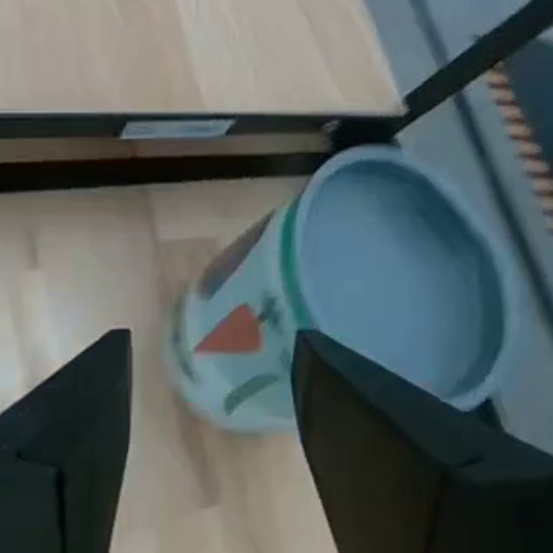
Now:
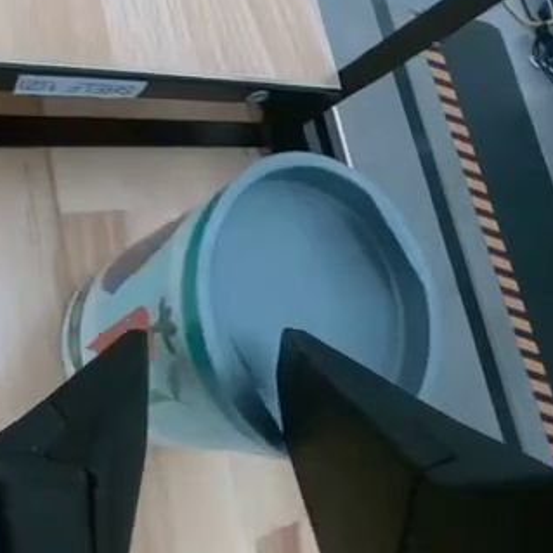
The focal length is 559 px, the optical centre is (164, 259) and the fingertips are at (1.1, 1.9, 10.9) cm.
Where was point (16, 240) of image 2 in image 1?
[122, 266]
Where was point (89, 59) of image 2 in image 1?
[183, 105]
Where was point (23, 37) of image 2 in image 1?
[128, 91]
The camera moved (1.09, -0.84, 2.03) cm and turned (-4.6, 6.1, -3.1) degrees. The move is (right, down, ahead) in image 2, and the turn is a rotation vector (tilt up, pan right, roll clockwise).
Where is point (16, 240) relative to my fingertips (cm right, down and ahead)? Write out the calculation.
Match in image 1: (122, 266)
Lens distortion: small
Corrected for the turn = (122, 266) rotated by (4.6, -6.1, 3.1) degrees = (62, 217)
Shift in x = 62 − 16 = 46 px
Pixels from centre = 62 − 164 = -102 px
Depth = (focal length × move right − pixels from centre × move ahead) ÷ shift = (559 × 1.09 − (-102) × 2.03) ÷ 46 = (609.31 − (-207.06)) ÷ 46 = 816.37 ÷ 46 = 17.7 cm
Right of the camera = (x − centre x) × depth ÷ focal length = (16 − 164) × 17.7 ÷ 559 = -4.7 cm
Down from the camera = (y − centre y) × depth ÷ focal length = (240 − 259) × 17.7 ÷ 559 = -0.6 cm
Offset = (right, down, depth) − fingertips = (-4.7, -0.6, 17.7) − (1.1, 1.9, 10.9) = (-5.8, -2.5, 6.8) cm
If I closed now, would that point be between the fingertips? no
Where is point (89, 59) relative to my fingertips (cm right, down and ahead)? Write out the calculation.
Match in image 1: (183, 105)
Lens distortion: small
Corrected for the turn = (183, 105) rotated by (4.6, -6.1, 3.1) degrees = (133, 55)
Shift in x = 133 − 89 = 44 px
Pixels from centre = 133 − 164 = -31 px
Depth = (focal length × move right − pixels from centre × move ahead) ÷ shift = (559 × 1.09 − (-31) × 2.03) ÷ 44 = (609.31 − (-62.93)) ÷ 44 = 672.24 ÷ 44 = 15.3 cm
Right of the camera = (x − centre x) × depth ÷ focal length = (89 − 164) × 15.3 ÷ 559 = -2.1 cm
Down from the camera = (y − centre y) × depth ÷ focal length = (59 − 259) × 15.3 ÷ 559 = -5.5 cm
Offset = (right, down, depth) − fingertips = (-2.1, -5.5, 15.3) − (1.1, 1.9, 10.9) = (-3.2, -7.4, 4.4) cm
If I closed now, would that point be between the fingertips? no
